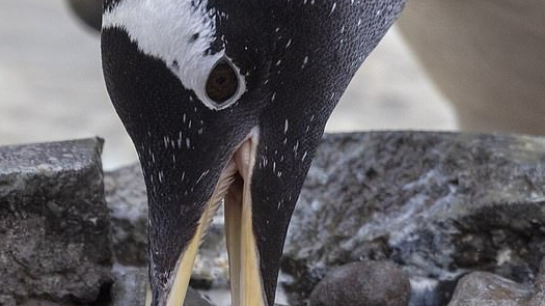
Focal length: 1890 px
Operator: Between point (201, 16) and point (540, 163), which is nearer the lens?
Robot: Point (201, 16)
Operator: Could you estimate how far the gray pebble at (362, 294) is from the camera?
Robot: 53.5 cm
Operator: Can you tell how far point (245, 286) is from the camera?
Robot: 49.8 cm
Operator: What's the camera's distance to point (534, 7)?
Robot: 65.8 cm
